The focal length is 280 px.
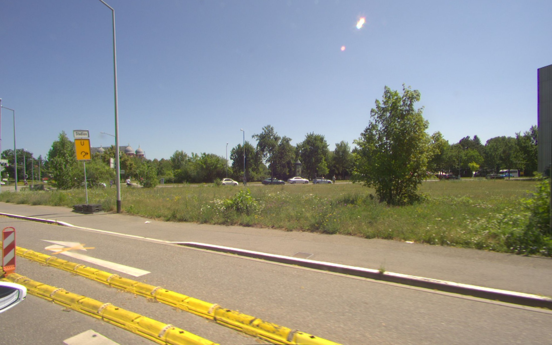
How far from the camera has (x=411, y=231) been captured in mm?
6467

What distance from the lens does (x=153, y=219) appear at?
34.7 feet

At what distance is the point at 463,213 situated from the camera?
8880 mm

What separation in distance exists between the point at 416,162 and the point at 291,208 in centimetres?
605

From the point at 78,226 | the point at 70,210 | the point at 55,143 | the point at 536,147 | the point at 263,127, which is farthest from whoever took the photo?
the point at 536,147

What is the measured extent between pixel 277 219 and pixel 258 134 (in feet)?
148

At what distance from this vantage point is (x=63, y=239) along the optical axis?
7.20m

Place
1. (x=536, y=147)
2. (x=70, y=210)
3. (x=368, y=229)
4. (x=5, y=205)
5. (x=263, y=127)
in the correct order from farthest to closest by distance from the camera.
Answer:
(x=536, y=147)
(x=263, y=127)
(x=5, y=205)
(x=70, y=210)
(x=368, y=229)

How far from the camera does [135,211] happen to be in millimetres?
11608

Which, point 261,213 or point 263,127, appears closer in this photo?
point 261,213

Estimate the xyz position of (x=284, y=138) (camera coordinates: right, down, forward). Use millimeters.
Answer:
(1501, -6902, 51795)

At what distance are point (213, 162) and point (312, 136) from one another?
93.5 ft

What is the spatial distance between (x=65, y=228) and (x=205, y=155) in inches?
2584

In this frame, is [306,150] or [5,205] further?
[306,150]

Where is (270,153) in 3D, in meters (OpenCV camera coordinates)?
(-1.02, -4.24, 52.01)

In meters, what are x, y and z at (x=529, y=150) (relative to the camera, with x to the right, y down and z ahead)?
(63.66, -6.62, 70.91)

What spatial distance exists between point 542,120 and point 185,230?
81267 millimetres

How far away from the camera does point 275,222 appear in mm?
8250

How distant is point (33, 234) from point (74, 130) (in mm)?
5464

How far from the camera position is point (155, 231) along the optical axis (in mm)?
8213

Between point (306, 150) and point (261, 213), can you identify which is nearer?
point (261, 213)

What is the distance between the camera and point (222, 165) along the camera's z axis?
241ft

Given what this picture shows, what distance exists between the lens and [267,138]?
5058 cm
